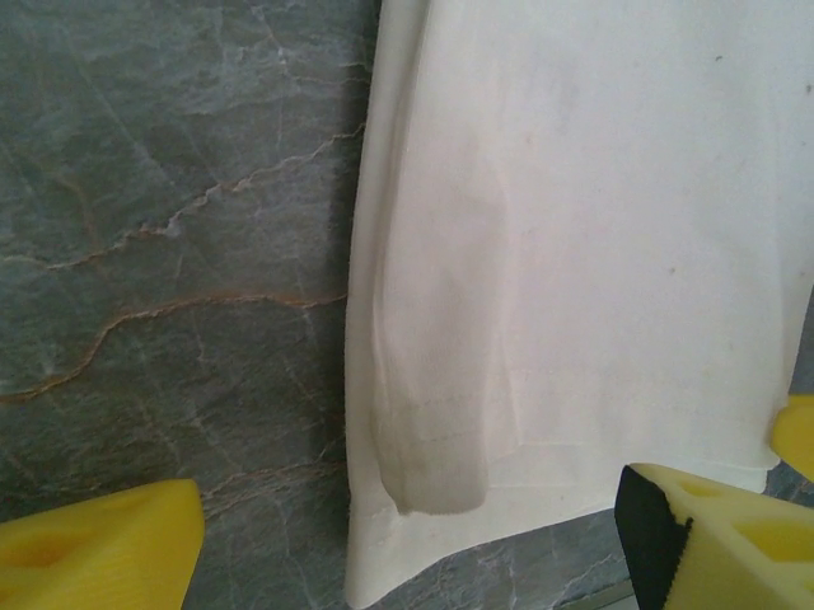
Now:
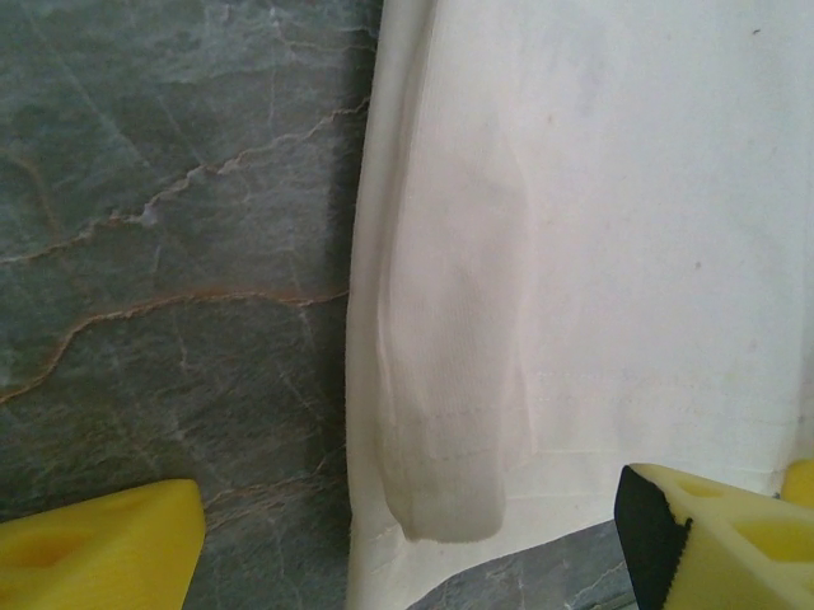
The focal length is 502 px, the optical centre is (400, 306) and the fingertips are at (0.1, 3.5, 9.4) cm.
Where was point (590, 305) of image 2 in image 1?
[570, 308]
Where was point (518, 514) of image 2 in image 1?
[505, 502]
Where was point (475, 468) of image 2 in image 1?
[459, 448]
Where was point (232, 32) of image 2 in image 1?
[245, 70]
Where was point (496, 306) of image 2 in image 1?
[479, 308]
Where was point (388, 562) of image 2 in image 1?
[383, 539]
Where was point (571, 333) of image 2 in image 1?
[553, 334]
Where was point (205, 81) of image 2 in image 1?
[222, 112]
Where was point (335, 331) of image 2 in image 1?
[335, 330]
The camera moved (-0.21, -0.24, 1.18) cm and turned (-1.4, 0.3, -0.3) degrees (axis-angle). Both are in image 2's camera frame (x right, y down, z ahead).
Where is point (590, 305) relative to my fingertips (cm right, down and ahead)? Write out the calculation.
Same point in image 1: (570, 308)
Lens distortion: small
Corrected for the turn = (570, 308) rotated by (1.4, -0.3, 0.3) degrees = (567, 297)
Shift in x = 567 - 590 = -23 px
Pixels from centre = 567 - 400 = 167 px
Depth = (focal length * move right - pixels from centre * move ahead) / shift = (502 * (-0.21) - 167 * 1.18) / (-23) = (-105.42 - 197.06) / (-23) = -302.48 / (-23) = 13.2 cm
Right of the camera = (x - centre x) * depth / focal length = (590 - 400) * 13.2 / 502 = 5.0 cm
Down from the camera = (y - centre y) * depth / focal length = (305 - 306) * 13.2 / 502 = 0.0 cm
Offset = (right, down, depth) - fingertips = (5.0, 0.0, 13.2) - (0.1, 3.5, 9.4) = (4.9, -3.5, 3.8) cm
Is that point where the fingertips would close? no
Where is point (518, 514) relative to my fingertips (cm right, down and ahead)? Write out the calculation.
Same point in image 1: (505, 502)
Lens distortion: small
Corrected for the turn = (505, 502) rotated by (1.4, -0.3, 0.3) degrees = (500, 488)
Shift in y = 488 - 514 = -26 px
Pixels from centre = 488 - 306 = 182 px
Depth = (focal length * move down - pixels from centre * move ahead) / shift = (502 * (-0.24) - 182 * 1.18) / (-26) = (-120.48 - 214.76) / (-26) = -335.24 / (-26) = 12.9 cm
Right of the camera = (x - centre x) * depth / focal length = (518 - 400) * 12.9 / 502 = 3.0 cm
Down from the camera = (y - centre y) * depth / focal length = (514 - 306) * 12.9 / 502 = 5.3 cm
Offset = (right, down, depth) - fingertips = (3.0, 5.3, 12.9) - (0.1, 3.5, 9.4) = (2.9, 1.8, 3.5) cm
Is that point where the fingertips would close? no
